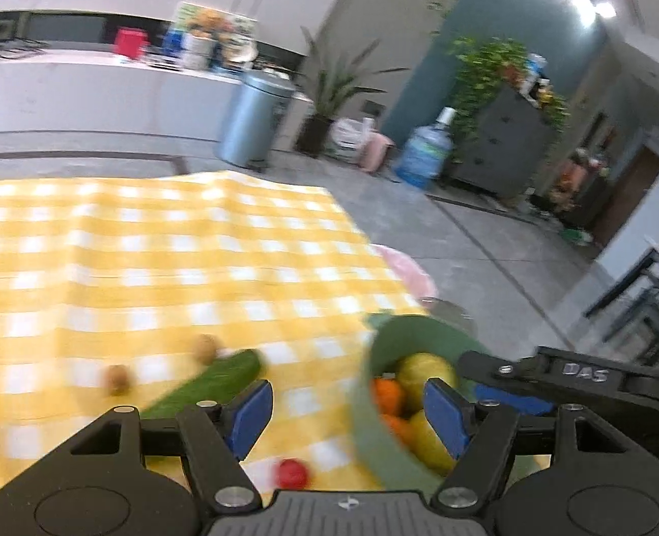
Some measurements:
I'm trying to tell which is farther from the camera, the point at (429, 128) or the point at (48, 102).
The point at (429, 128).

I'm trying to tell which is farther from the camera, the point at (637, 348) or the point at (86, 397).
The point at (637, 348).

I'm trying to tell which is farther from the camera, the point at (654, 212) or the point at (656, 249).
The point at (654, 212).

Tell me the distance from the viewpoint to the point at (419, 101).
About 7.8 ft.

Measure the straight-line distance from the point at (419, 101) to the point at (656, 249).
About 6.3 ft.

